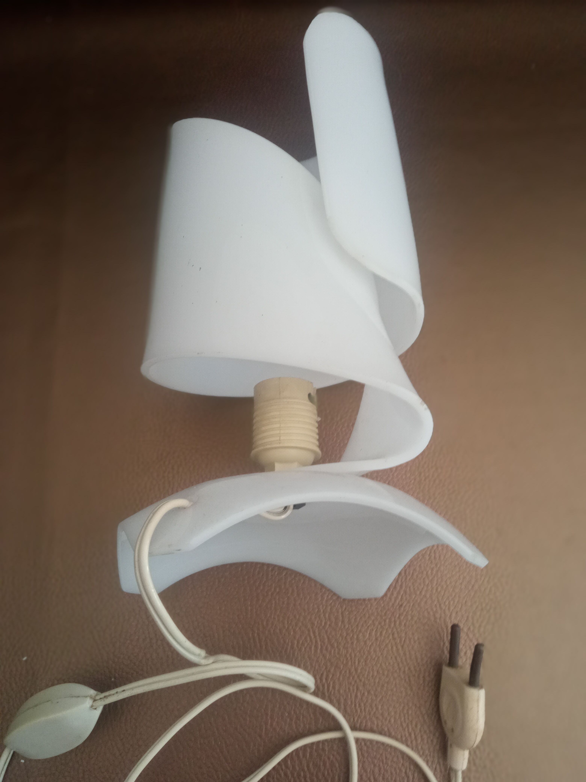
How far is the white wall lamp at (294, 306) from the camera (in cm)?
29.3
